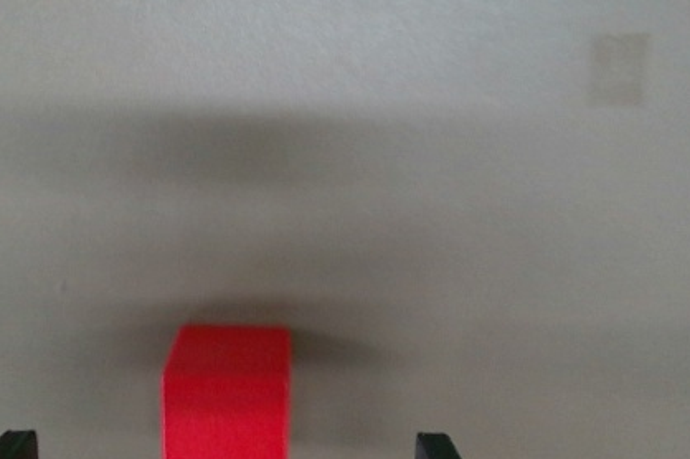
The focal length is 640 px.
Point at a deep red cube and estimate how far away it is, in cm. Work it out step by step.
Pixel: (225, 380)
Edges: (162, 406), (289, 406)
Apparent span = 289 - 162 = 127 px
Actual span: about 4.8 cm
Depth = focal length * actual span / apparent span = 640 * 4.8 / 127 = 24.2 cm
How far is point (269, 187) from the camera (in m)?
0.272
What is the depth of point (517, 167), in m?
0.268
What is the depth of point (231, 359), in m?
0.258
